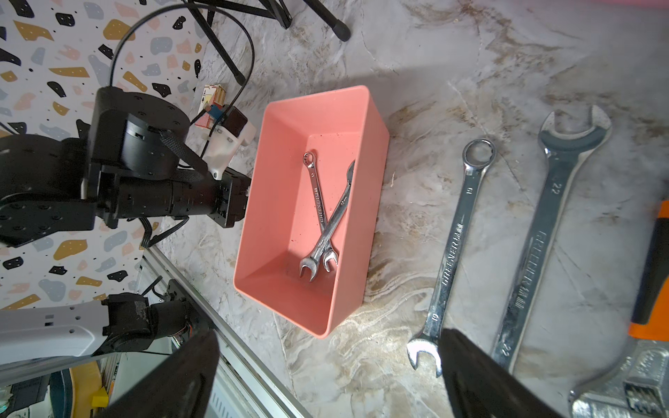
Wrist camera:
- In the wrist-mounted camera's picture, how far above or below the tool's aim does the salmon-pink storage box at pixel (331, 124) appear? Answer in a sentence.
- In the wrist camera image, the vertical offset of the salmon-pink storage box from the gripper's pointing line is 4.1 centimetres up.
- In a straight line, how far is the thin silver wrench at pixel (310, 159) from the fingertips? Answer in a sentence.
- The distance separating the thin silver wrench at pixel (310, 159) from the fingertips is 29.0 centimetres.
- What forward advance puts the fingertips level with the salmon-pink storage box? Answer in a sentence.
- In the pointing direction, the distance still to close between the jaws and the salmon-pink storage box is 26.9 centimetres.
